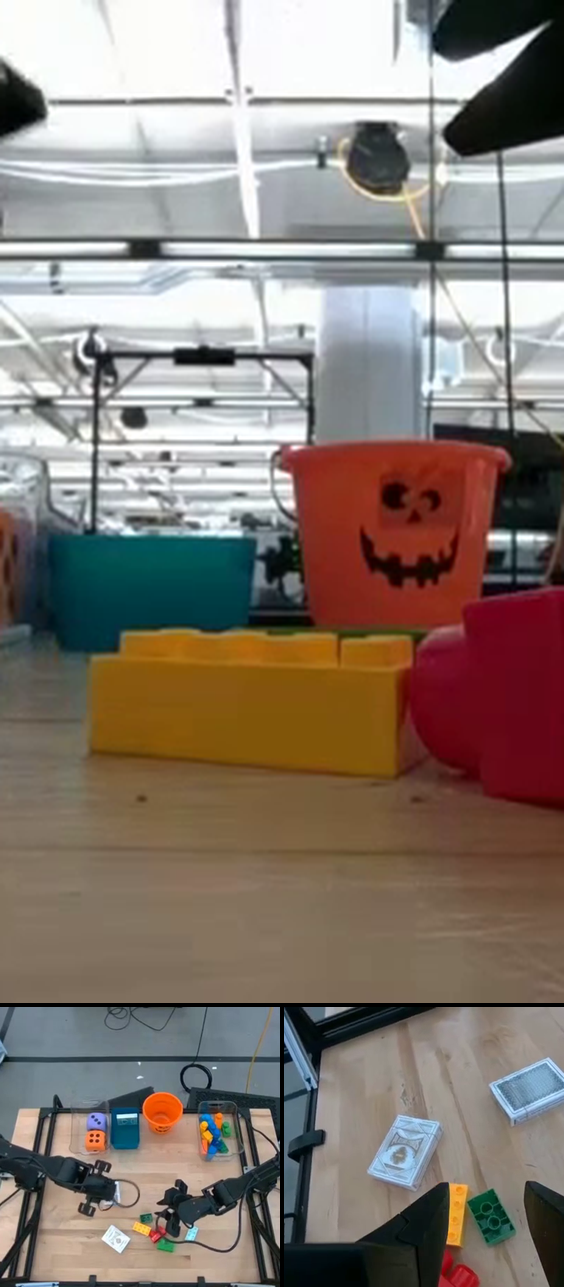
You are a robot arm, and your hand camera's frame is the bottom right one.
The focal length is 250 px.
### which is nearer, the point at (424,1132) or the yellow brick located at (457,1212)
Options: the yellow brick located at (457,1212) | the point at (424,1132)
the yellow brick located at (457,1212)

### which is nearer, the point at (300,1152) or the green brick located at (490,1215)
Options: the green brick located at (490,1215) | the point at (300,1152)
the green brick located at (490,1215)

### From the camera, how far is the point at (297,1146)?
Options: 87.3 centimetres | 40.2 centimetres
40.2 centimetres

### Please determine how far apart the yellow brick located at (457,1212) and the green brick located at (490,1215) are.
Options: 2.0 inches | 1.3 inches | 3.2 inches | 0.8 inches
1.3 inches

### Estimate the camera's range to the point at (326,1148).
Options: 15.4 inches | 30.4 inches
15.4 inches

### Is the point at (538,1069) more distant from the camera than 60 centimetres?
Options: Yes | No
No

